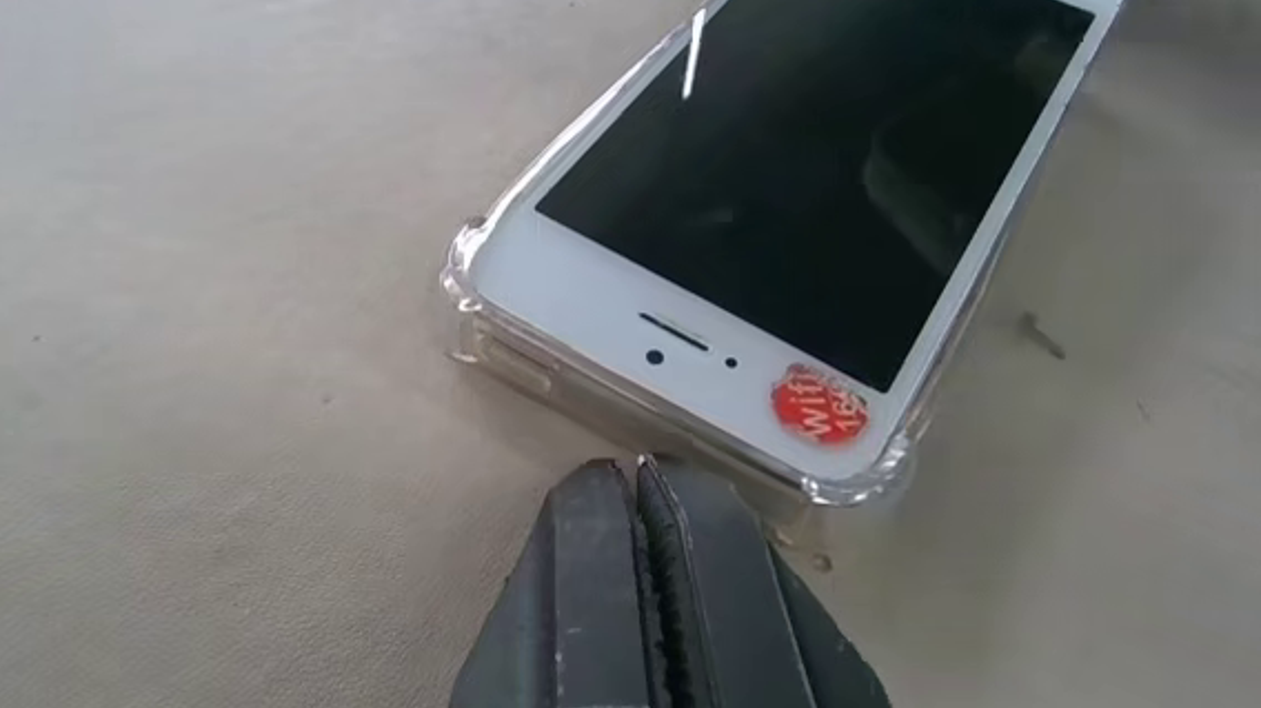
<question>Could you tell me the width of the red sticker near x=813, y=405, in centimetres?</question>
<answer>About 1.1 cm.</answer>
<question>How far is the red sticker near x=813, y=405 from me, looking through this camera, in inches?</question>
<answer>About 4.1 in.</answer>
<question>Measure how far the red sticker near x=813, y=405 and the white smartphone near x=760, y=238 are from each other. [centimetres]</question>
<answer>About 2.6 cm.</answer>
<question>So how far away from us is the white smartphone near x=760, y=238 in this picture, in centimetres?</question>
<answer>About 11.5 cm.</answer>
